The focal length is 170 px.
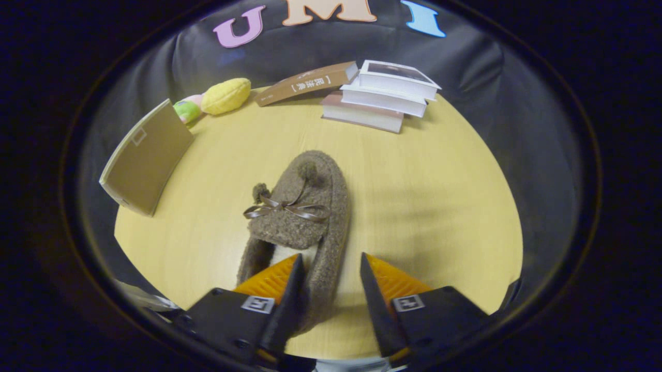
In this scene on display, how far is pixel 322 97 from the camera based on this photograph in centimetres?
37.4

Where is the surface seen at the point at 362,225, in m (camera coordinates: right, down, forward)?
(0.035, 0.048, 0.211)

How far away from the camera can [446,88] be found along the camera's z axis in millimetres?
475

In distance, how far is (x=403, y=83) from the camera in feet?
0.81

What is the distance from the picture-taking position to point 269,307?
62 millimetres

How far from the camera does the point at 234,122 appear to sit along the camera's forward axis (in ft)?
1.18

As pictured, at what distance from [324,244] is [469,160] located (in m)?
0.33

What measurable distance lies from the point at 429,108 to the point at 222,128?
55.3 centimetres

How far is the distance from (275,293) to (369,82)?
385 mm

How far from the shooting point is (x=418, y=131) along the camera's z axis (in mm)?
294

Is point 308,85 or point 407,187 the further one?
point 308,85

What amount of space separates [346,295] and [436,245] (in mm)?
136

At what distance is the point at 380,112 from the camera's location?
0.28m

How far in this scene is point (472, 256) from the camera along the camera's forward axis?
0.562ft

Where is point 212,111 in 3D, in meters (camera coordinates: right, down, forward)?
(-0.358, -0.273, 0.341)

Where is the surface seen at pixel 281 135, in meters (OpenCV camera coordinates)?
(-0.108, -0.130, 0.308)

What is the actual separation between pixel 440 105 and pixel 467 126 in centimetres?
10.6

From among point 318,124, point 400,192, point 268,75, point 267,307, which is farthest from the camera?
point 268,75

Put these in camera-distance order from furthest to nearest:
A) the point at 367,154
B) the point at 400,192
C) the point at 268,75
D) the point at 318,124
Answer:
the point at 268,75, the point at 318,124, the point at 367,154, the point at 400,192

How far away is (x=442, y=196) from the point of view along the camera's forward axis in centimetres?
22.8

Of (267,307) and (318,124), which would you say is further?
(318,124)

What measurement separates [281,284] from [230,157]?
305 millimetres

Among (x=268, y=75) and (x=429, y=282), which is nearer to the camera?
(x=429, y=282)
